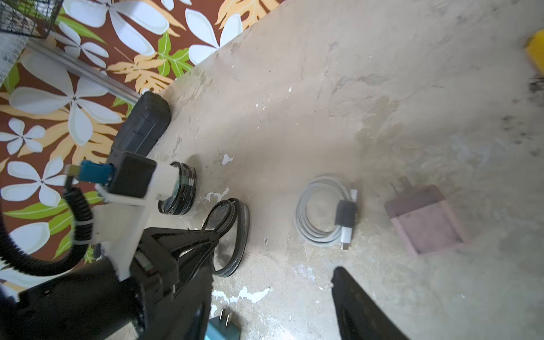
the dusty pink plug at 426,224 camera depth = 14.9 centimeters
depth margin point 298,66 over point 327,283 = 12.1 centimeters
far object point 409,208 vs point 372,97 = point 372,97
